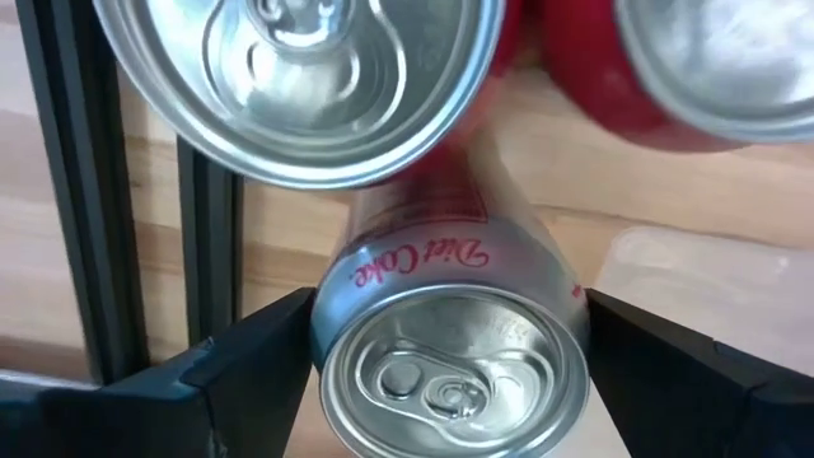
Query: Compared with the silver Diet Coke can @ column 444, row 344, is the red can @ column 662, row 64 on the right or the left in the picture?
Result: Right
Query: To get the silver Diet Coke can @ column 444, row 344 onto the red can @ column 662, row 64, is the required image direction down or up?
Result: Up
